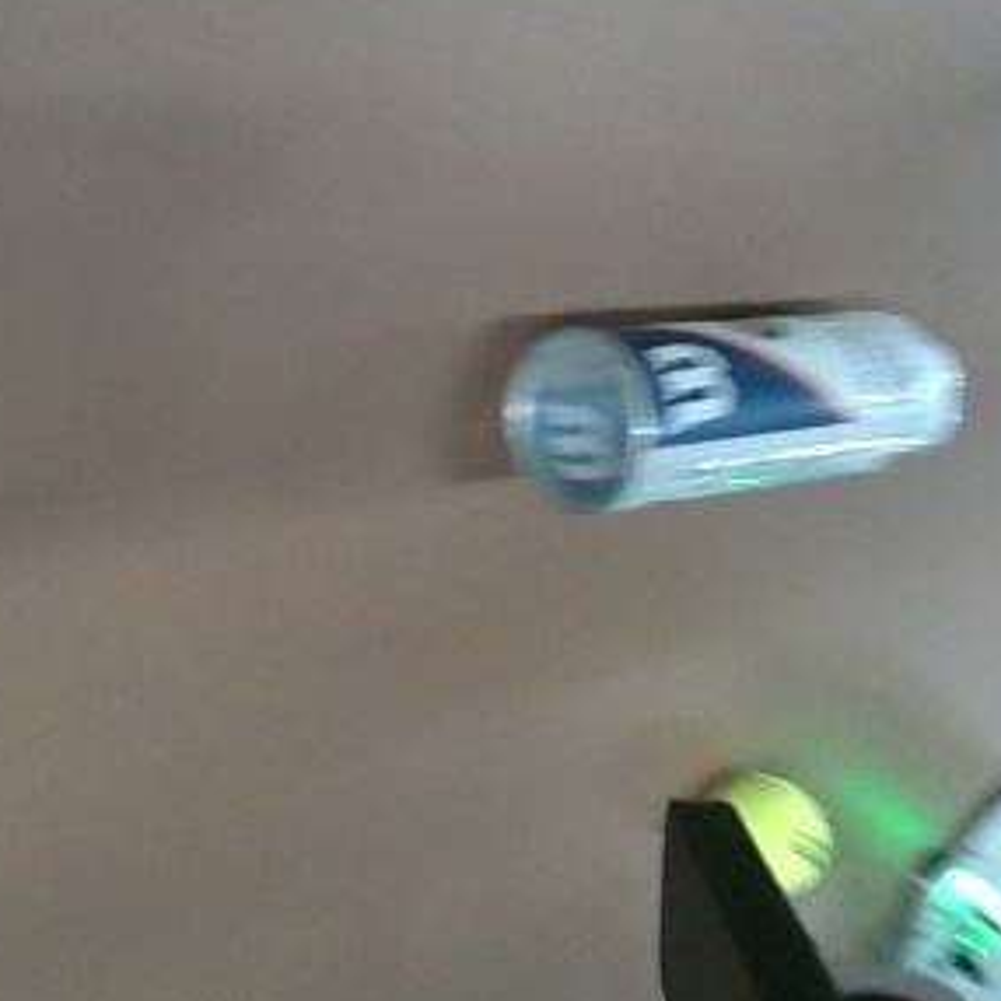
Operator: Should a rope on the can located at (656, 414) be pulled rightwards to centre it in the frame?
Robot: No
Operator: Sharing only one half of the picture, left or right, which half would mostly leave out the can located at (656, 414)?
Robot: Left
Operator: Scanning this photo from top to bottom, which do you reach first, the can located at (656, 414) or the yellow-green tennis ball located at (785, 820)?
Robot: The can
